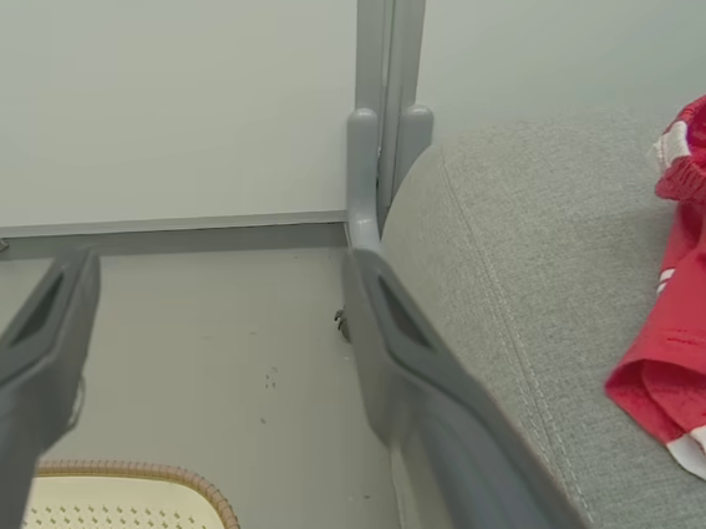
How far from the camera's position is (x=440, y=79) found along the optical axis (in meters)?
0.79

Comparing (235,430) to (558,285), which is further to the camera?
(235,430)

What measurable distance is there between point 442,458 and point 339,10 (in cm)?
72.3

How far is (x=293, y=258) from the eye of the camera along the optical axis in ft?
3.04

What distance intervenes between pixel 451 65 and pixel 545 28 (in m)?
0.11

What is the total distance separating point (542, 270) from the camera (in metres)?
0.40

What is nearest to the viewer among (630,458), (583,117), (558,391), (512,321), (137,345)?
(630,458)

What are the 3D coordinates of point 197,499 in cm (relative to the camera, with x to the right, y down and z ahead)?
(-12.2, 18.6, 48.1)

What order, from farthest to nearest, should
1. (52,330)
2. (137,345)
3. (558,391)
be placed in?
(137,345) > (558,391) > (52,330)

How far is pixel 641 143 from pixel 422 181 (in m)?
0.15

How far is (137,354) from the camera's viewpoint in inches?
30.28

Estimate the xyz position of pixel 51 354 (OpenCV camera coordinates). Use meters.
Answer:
(-0.041, 0.013, 0.079)

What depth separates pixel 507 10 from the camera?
751 millimetres

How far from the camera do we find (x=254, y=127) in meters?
0.80

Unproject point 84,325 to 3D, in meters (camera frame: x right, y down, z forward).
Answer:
(-0.042, 0.010, 0.090)

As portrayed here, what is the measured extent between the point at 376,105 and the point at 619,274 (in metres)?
0.48

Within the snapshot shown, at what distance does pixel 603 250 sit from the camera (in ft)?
1.31

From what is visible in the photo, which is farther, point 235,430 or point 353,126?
point 353,126

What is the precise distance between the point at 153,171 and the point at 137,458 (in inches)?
15.18

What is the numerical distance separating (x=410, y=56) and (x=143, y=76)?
334mm

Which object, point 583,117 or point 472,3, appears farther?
point 472,3

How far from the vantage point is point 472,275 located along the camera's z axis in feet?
1.40

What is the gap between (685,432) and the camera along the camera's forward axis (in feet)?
0.99
